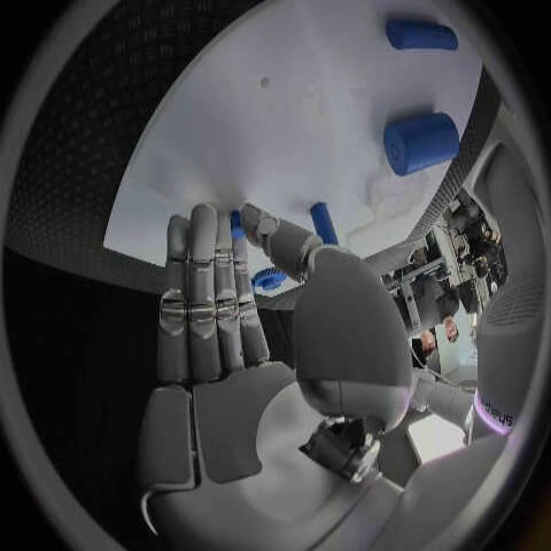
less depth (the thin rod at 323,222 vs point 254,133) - point 254,133
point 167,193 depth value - 88 millimeters
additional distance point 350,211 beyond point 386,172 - 46 millimeters
